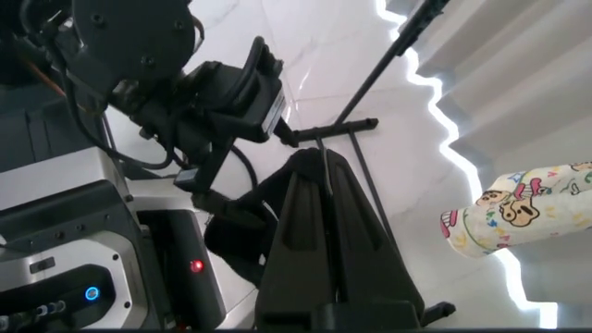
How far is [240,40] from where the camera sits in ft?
3.894

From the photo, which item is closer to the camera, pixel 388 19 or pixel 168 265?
pixel 168 265

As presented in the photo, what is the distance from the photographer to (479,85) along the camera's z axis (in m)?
1.054

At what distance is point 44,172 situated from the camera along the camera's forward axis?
0.386 meters

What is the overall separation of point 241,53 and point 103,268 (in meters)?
0.985

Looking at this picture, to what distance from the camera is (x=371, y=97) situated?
1228 mm

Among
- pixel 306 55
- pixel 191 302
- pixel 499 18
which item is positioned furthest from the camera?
pixel 306 55

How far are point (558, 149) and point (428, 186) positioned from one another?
40.0 centimetres

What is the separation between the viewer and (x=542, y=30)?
33.45 inches

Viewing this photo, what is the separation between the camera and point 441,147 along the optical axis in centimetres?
119.1

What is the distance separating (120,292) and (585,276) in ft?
3.783

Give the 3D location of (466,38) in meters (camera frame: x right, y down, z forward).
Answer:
(0.618, -0.460, 1.062)

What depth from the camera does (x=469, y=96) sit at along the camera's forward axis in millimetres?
1099

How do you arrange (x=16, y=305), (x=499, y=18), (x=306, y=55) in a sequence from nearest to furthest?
(x=16, y=305) < (x=499, y=18) < (x=306, y=55)

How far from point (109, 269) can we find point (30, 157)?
0.187 meters

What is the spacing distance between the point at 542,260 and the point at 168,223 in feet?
3.655

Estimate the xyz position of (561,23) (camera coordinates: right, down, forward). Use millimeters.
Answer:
(729, -391, 807)

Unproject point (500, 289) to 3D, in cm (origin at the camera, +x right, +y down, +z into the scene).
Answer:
(73.2, 44.0, 104.5)

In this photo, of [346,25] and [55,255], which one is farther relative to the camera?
[346,25]

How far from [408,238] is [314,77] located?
0.710 m

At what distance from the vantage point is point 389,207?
1085 millimetres

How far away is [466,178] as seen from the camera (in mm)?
1164

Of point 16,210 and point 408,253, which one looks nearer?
point 16,210
